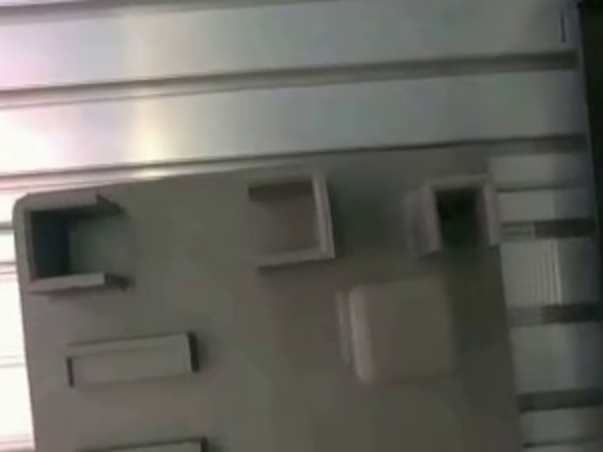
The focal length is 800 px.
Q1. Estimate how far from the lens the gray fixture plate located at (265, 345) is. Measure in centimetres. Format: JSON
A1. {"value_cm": 35.1}

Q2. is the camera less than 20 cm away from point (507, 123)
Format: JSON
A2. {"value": false}

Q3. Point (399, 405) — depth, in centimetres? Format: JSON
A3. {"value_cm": 35.1}

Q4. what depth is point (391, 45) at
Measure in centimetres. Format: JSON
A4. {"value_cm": 37.4}

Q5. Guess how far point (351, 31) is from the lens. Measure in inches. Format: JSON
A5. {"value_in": 14.7}

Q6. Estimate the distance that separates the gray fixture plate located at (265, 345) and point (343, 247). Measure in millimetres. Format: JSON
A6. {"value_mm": 56}

